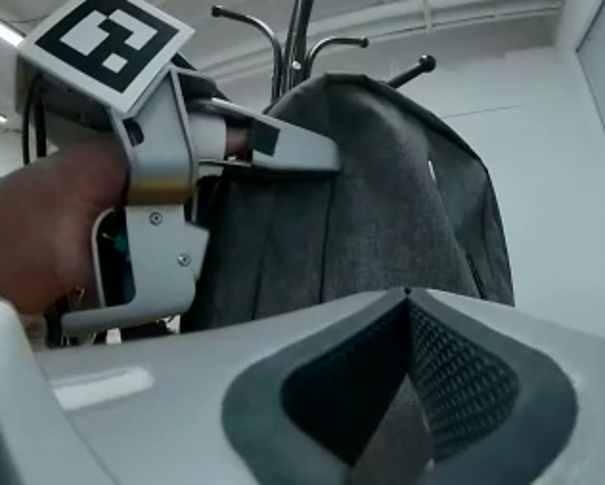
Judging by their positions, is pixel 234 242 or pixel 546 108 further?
pixel 546 108

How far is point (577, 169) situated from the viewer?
115.1cm

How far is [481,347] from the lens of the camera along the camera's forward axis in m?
0.068

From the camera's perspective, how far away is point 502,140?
56.82 inches

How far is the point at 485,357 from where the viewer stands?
0.220 feet

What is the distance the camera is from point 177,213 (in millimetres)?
141

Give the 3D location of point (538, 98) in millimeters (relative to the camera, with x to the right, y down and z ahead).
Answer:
(1500, -877, 1280)

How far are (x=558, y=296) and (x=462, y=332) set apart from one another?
181.2 centimetres

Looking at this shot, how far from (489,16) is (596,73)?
2.647 ft

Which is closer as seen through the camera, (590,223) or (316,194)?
(316,194)

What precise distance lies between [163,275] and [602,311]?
1.945m

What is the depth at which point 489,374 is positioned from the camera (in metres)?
0.066

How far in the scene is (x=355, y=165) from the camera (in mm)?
183

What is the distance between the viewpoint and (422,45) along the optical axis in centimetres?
174.5

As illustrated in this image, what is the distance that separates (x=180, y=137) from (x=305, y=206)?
8.3 cm

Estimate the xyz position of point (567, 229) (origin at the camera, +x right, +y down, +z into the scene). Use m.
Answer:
(1.460, 0.023, 1.207)

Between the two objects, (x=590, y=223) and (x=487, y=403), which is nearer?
(x=487, y=403)

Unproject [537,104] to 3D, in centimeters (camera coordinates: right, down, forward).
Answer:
(148.0, -83.4, 129.1)

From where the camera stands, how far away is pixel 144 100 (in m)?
0.121

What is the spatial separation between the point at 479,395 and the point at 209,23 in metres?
3.135

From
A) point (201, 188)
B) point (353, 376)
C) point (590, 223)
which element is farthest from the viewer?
point (590, 223)

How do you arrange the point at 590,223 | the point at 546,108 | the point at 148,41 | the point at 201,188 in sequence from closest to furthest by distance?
1. the point at 148,41
2. the point at 201,188
3. the point at 590,223
4. the point at 546,108

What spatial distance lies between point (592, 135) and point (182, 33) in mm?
2036
